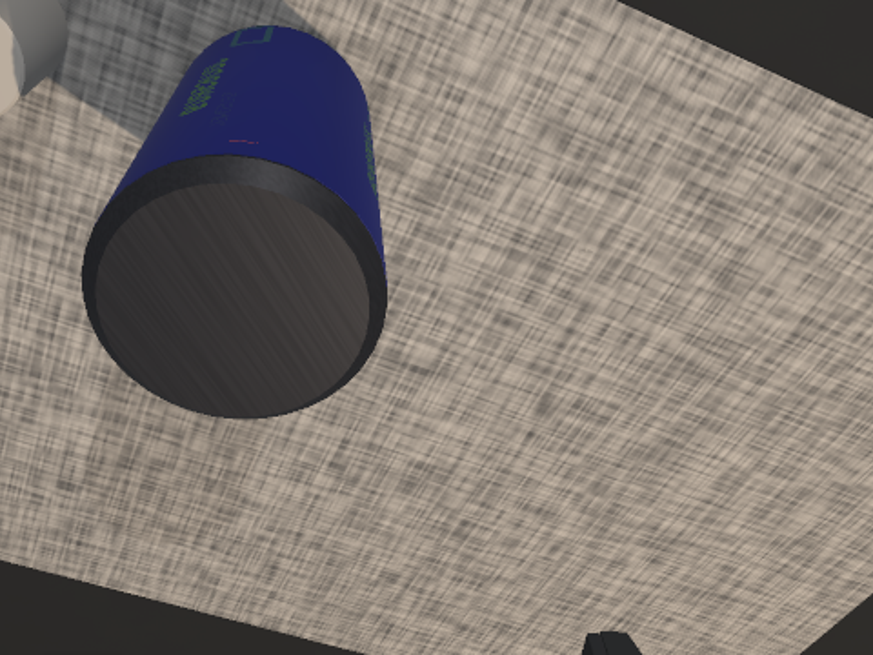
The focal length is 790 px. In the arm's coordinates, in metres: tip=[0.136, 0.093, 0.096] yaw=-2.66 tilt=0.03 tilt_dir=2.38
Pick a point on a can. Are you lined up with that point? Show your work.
Can: pixel (246, 233)
Going straight down, the gripper lands at: (288, 282)
Offset right in the picture ~ -0.008 m
Offset up in the picture ~ 0.011 m
Picture right, in the arm's axes = (cos(yaw), sin(yaw)) = (cos(-2.66), sin(-2.66)) = (-0.886, -0.463)
Picture up, in the arm's axes = (-sin(yaw), cos(yaw)) = (0.463, -0.886)
Move = offset right * picture right + offset up * picture up = -0.008 * (-0.886, -0.463) + 0.011 * (0.463, -0.886) = (0.012, -0.006) m
Goal = tip + move = (0.136, 0.093) + (0.012, -0.006) = (0.148, 0.087) m
Distance to move = sqrt(0.012**2 + (-0.006)**2) = 0.013 m
Lined up (within 0.02 m)? 0.013 < 0.02, so yes
